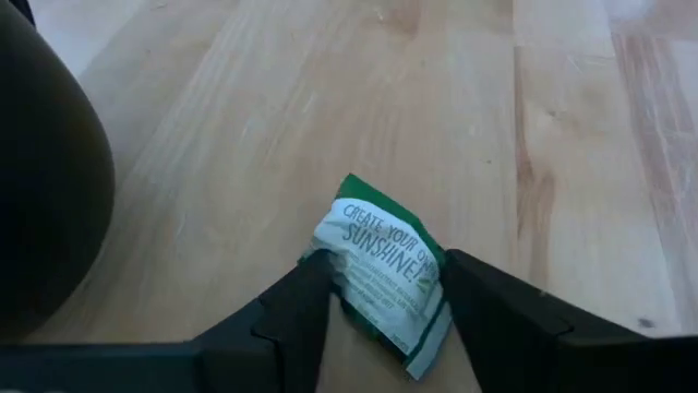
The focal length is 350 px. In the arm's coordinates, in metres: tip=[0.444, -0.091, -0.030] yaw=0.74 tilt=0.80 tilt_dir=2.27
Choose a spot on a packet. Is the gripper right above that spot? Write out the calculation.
Packet: at (386, 260)
Spot straight below the gripper: (384, 261)
Offset right in the image: about -0.001 m
Offset up in the image: about -0.001 m
Image right, in the arm's axes = (cos(yaw), sin(yaw)) = (cos(0.74), sin(0.74)) = (0.738, 0.674)
Image up, in the arm's axes = (-sin(yaw), cos(yaw)) = (-0.674, 0.738)
Move = offset right * image right + offset up * image up = -0.001 * (0.738, 0.674) + (-0.001) * (-0.674, 0.738) = (0.000, -0.001) m
New position = tip + move = (0.444, -0.091) + (0.000, -0.001) = (0.444, -0.092) m
Length of the move = sqrt(0.000^2 + (-0.001)^2) = 0.001 m
Lined up (within 0.02 m)? 0.001 < 0.02, so yes
